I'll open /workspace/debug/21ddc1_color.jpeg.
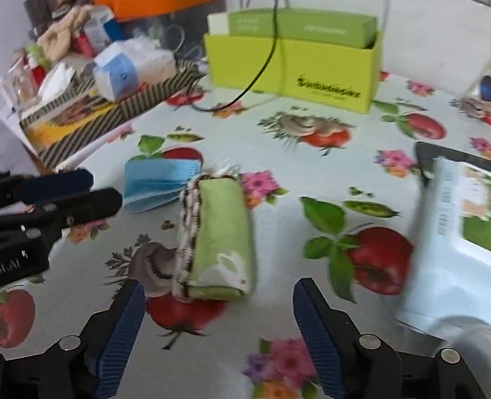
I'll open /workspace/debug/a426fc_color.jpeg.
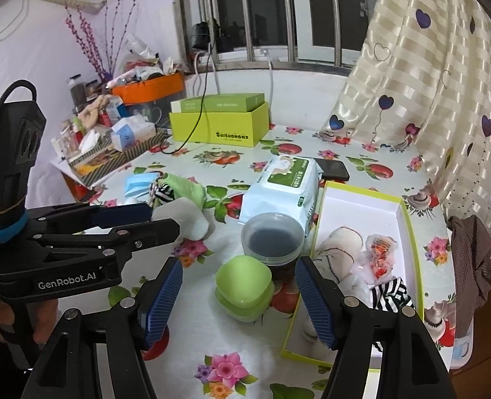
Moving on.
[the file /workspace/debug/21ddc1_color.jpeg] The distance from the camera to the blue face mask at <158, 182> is 27.8cm.
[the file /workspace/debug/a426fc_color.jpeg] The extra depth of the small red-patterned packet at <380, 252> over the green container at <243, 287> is 4.2cm.
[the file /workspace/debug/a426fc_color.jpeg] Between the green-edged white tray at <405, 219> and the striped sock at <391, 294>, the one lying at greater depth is the green-edged white tray.
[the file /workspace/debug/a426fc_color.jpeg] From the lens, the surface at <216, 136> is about 56.1cm away.
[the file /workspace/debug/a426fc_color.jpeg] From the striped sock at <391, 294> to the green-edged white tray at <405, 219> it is 15.2cm.
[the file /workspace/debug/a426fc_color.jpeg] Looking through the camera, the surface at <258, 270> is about 18.8cm away.
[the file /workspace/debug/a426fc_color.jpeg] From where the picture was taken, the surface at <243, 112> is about 49.1cm away.
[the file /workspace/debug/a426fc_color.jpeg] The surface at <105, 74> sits 69.8cm from the camera.
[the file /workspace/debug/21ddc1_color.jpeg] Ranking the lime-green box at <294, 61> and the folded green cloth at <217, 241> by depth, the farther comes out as the lime-green box.
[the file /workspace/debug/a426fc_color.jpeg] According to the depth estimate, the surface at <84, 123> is 68.0cm from the camera.
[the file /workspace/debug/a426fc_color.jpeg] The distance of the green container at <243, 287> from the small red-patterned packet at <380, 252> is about 17.5cm.
